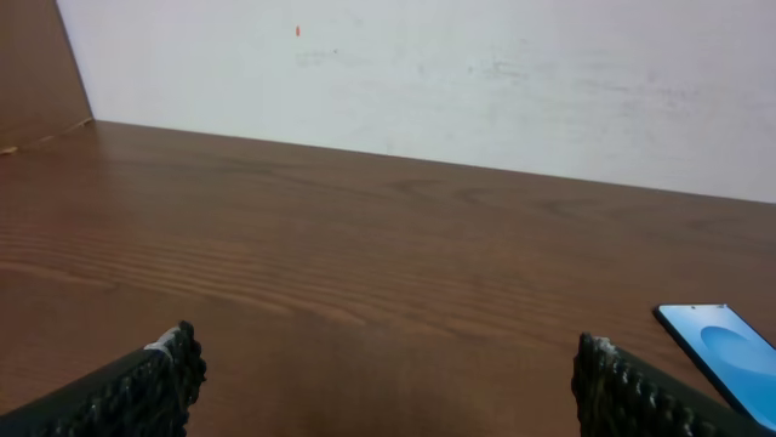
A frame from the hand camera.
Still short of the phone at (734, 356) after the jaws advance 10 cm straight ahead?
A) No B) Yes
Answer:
B
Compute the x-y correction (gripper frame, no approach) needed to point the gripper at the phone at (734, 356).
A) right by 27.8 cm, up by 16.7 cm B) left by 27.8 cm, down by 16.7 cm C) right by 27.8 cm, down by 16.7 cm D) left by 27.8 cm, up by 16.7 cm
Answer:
C
